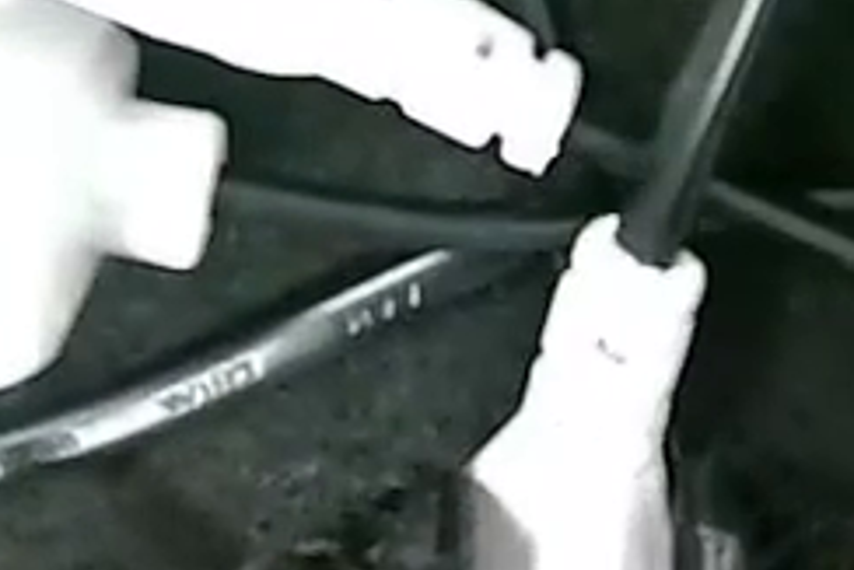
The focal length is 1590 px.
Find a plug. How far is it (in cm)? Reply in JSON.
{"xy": [603, 407], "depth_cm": 11.2}
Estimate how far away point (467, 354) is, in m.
0.123
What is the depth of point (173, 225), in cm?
10.5
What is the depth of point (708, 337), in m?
0.121
